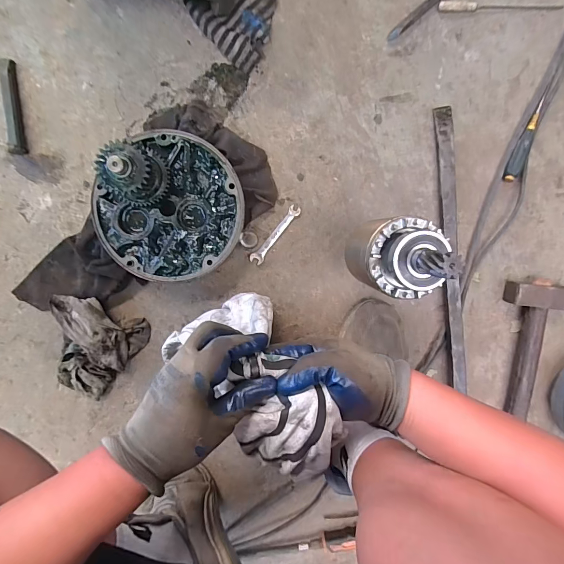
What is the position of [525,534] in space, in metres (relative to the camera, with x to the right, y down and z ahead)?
(0.159, 0.164, 0.219)

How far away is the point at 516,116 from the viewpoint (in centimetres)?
54.7

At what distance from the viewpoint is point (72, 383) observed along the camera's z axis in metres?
0.56

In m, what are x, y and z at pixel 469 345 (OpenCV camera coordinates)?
(0.334, 0.112, 0.599)

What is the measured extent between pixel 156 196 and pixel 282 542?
0.65 m

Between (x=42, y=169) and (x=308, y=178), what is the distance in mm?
417

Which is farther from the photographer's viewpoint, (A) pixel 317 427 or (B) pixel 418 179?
(B) pixel 418 179

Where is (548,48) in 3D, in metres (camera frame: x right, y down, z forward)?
(0.423, -0.371, 0.534)

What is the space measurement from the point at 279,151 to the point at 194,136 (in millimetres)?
131

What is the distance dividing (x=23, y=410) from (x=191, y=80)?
0.62 meters

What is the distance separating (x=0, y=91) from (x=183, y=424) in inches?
22.67

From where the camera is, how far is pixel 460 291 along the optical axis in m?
0.57

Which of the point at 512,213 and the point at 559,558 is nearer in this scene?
the point at 559,558

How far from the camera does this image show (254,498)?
0.62 m

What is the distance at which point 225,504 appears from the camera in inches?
24.37

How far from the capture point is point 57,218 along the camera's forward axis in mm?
537

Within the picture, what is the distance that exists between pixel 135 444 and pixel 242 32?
1.816 ft

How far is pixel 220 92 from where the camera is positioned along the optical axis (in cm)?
52.1

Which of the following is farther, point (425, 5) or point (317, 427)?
point (425, 5)

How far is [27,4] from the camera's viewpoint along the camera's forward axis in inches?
19.29

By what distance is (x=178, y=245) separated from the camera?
0.51 metres

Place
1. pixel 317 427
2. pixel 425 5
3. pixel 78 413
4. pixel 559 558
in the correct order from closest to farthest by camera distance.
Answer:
pixel 559 558 < pixel 317 427 < pixel 425 5 < pixel 78 413

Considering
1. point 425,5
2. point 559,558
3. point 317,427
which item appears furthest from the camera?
point 425,5
